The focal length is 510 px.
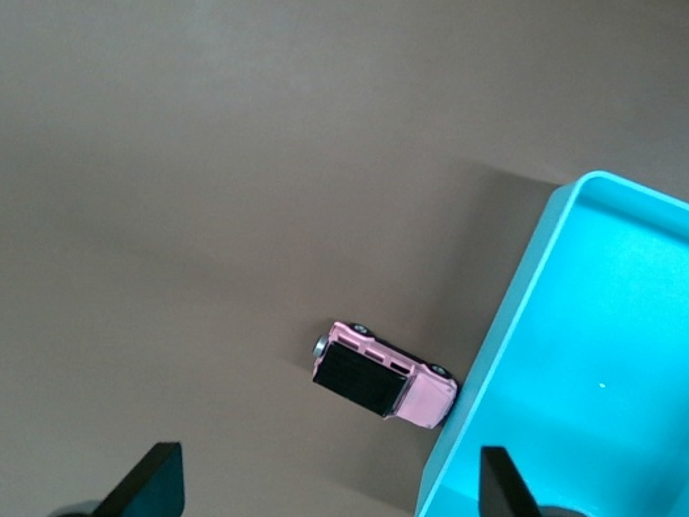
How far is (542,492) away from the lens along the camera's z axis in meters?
0.461

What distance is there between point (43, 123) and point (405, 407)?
0.426m

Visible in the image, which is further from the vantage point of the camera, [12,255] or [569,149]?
[12,255]

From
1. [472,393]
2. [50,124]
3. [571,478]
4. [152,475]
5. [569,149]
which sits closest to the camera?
[152,475]

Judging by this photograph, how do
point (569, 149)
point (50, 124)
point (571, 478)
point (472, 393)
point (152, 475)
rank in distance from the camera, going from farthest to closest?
point (50, 124)
point (571, 478)
point (569, 149)
point (472, 393)
point (152, 475)

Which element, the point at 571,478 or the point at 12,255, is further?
the point at 12,255

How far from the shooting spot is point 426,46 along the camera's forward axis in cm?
42.1

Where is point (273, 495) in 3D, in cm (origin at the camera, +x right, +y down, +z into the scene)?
(-7.2, 24.2, 51.1)

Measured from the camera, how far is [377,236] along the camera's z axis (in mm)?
453

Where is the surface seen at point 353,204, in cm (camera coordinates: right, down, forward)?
(0.8, -4.7, 45.2)

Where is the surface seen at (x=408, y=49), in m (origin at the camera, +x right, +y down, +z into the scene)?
(0.053, -0.174, 0.423)

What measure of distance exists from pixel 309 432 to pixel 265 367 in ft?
0.257

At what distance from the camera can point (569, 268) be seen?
426mm

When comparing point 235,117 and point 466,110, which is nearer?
point 466,110

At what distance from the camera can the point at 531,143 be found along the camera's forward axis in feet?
1.371

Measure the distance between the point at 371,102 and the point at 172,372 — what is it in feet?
1.056

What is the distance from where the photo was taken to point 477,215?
1.426ft

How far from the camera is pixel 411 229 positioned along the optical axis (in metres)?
0.447

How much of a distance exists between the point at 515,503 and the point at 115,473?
53.8 centimetres

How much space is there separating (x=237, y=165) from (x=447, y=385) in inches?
10.65

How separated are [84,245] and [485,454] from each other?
472mm

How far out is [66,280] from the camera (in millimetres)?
512

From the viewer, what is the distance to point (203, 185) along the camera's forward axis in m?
0.472
